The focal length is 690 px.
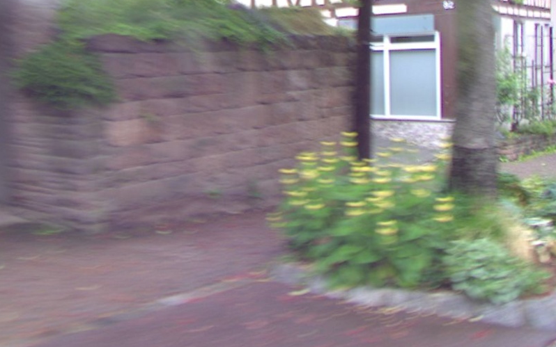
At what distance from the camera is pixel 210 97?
7.50 m

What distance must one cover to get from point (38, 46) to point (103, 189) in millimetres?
1530

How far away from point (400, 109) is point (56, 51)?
10968mm

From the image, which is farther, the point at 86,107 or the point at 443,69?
the point at 443,69

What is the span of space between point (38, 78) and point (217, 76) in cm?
205

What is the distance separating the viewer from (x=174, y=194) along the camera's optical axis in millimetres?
7175

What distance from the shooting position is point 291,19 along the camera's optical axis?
29.4ft

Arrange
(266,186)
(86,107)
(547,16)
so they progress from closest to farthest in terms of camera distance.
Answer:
(86,107), (266,186), (547,16)

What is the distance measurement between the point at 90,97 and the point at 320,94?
3586mm

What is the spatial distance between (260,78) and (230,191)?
1316mm

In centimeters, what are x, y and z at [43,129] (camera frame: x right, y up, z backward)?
(-226, 38, -647)

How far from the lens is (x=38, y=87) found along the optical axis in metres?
6.51

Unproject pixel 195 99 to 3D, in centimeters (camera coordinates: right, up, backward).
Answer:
(-86, 74, -732)

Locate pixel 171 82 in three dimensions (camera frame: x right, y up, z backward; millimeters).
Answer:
(-1080, 890, -7021)

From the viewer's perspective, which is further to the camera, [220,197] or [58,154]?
[220,197]

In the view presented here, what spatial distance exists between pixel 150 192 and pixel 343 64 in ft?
11.9

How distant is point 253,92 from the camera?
8.01m

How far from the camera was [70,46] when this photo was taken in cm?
634

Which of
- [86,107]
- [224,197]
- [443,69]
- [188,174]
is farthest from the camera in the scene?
[443,69]

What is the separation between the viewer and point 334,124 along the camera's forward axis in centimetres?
932

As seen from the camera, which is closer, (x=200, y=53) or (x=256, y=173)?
(x=200, y=53)

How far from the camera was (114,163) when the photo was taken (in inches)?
257

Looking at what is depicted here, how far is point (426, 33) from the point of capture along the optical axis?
61.0 feet
